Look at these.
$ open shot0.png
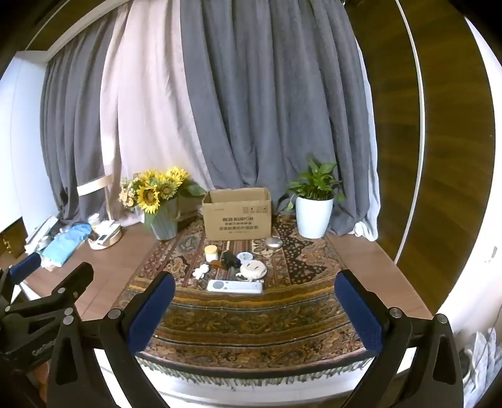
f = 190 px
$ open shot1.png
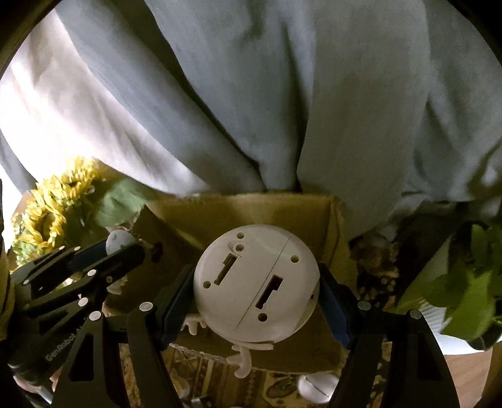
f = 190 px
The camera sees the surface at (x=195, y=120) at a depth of 14.1 centimetres.
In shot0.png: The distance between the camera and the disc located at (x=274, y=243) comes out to 62.5 centimetres.
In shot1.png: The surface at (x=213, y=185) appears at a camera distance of 22.3 centimetres.
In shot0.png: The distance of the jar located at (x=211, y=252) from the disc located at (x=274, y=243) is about 20.4 centimetres.
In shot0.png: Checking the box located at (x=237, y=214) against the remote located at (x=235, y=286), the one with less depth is the remote.
